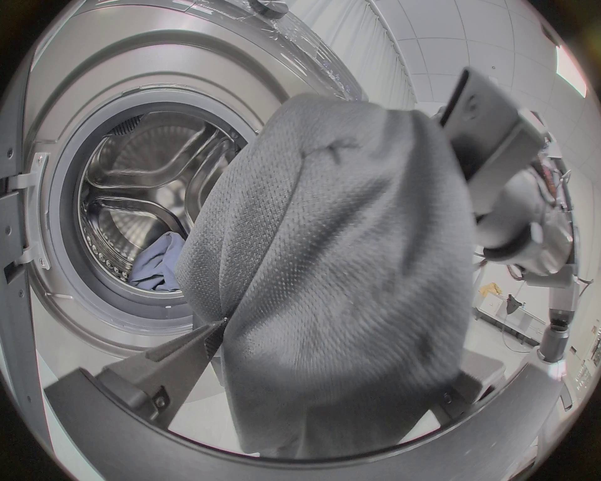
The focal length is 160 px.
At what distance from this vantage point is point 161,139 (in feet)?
0.94

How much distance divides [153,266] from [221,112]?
350mm

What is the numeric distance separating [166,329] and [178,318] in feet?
0.09

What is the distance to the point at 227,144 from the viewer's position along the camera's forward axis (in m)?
0.41

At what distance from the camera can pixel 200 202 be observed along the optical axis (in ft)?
1.34

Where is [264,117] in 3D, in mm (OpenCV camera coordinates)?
(-48, -165, 184)

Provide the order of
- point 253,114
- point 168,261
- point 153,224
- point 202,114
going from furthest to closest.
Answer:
point 153,224, point 168,261, point 253,114, point 202,114

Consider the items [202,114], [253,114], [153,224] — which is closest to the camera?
[202,114]

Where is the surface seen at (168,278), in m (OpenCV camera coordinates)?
(-0.259, 0.076, 0.263)

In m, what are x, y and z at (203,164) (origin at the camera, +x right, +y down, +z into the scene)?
(-0.259, -0.204, 0.377)

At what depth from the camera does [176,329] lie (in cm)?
19.7

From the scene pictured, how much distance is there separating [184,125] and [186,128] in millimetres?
12

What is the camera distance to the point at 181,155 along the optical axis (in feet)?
1.08

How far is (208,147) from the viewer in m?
0.37

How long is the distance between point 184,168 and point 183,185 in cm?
4.3

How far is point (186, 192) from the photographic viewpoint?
1.206 ft

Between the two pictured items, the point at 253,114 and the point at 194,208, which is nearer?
the point at 253,114

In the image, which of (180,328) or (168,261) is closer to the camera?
(180,328)

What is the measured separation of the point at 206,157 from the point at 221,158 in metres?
0.05

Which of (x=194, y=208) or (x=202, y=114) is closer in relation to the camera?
(x=202, y=114)

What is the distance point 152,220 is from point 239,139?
0.36 meters

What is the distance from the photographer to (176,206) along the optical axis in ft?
1.20

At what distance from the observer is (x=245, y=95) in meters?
0.16
